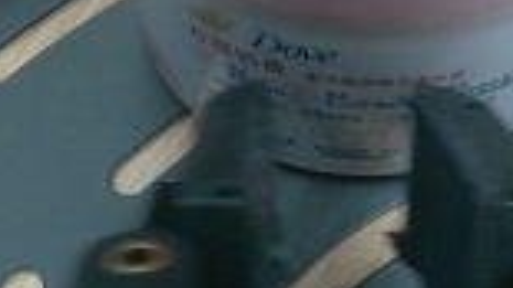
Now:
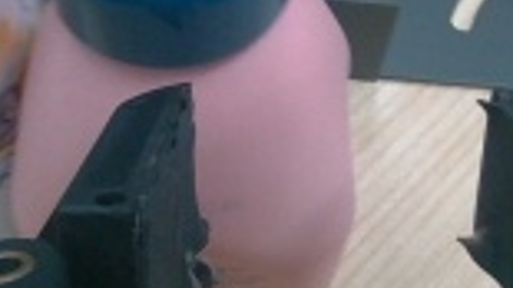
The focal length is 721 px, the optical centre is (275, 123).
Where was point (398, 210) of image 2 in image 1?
out of view
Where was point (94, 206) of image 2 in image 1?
on the gripper
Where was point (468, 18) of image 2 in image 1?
out of view
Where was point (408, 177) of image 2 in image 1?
out of view
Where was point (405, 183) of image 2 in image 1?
out of view
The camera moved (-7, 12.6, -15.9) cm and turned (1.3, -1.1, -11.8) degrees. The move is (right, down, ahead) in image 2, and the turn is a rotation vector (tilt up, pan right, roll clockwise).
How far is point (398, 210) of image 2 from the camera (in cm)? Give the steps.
In image 1: out of view, so can't triangulate
Depth ≈ 21.7 cm
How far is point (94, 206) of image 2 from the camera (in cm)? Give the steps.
In image 1: it moves with the camera, so can't triangulate
Depth ≈ 7.4 cm
